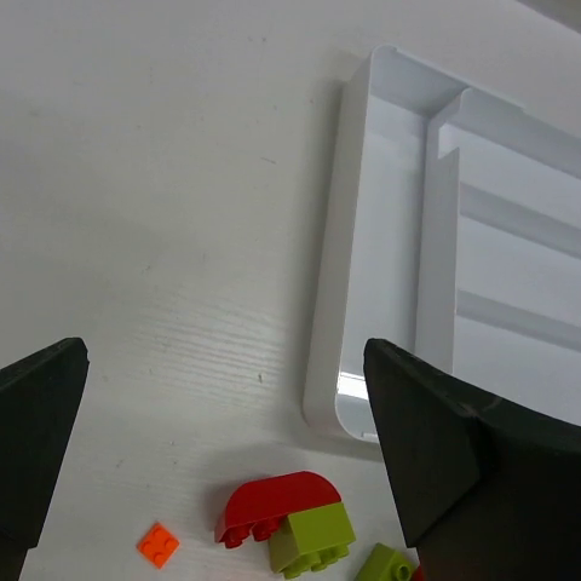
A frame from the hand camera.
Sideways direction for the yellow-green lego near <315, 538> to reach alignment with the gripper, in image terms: left.
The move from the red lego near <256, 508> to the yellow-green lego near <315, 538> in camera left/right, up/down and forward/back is 2.9 centimeters to the right, 1.3 centimeters down and 0.2 centimeters back.
